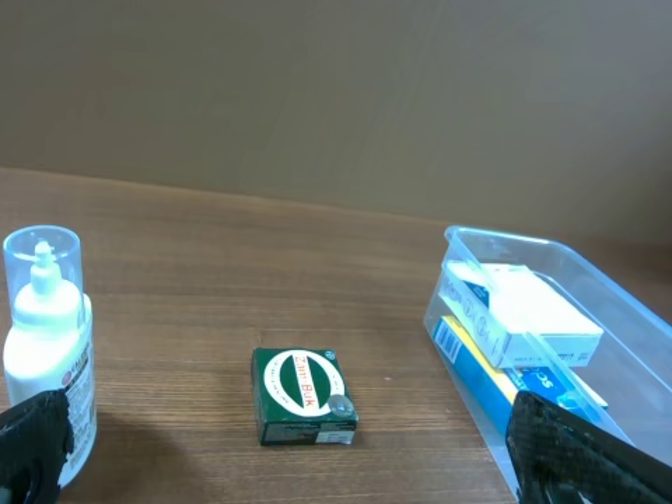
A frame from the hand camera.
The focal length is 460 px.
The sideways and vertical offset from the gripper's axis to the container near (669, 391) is 267 millimeters to the right and 156 millimeters down.
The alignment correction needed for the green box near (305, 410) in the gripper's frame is 8 millimeters to the right and 144 millimeters down.
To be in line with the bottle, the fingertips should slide 105 millimeters to the left.
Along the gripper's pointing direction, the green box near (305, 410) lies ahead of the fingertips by 144 millimeters.
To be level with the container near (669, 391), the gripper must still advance 174 millimeters.
